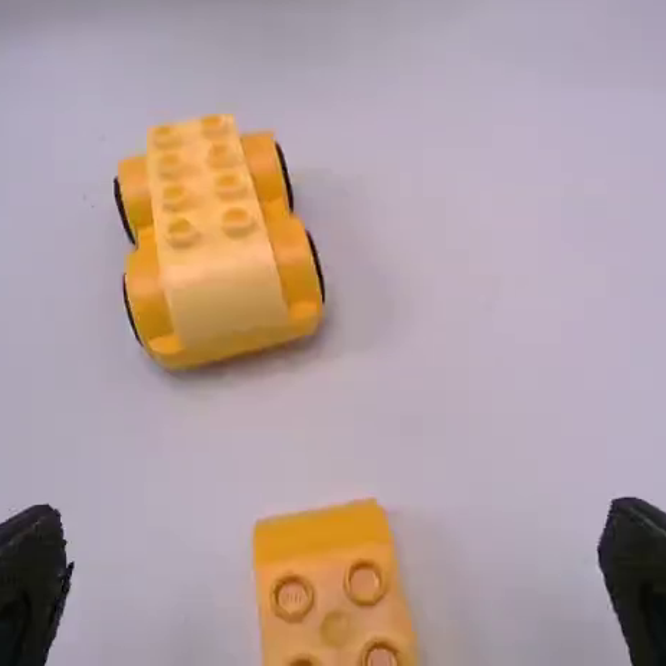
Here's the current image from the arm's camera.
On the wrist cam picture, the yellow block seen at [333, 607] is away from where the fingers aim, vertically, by 1.4 in down.
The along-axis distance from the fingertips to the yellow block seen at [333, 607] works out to 0.5 in.
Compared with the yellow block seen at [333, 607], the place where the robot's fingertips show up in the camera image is higher.
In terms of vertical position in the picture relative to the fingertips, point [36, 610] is further down.
